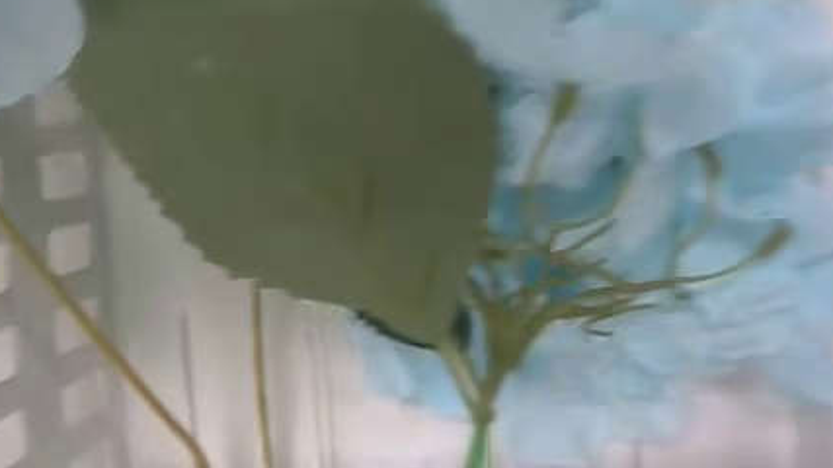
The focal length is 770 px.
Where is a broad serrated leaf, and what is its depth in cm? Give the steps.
Pixel: (301, 114)
Edge pixels: (88, 38), (489, 180)
Span in the image = √((489 - 88)² + (180 - 38)²) = 425 px
True span ≈ 8.5 cm
Distance = focal length · true span / span in the image = 770 · 8.5 / 425 = 15.4 cm
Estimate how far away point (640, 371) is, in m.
0.247
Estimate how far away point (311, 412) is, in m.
0.274
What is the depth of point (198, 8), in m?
0.146
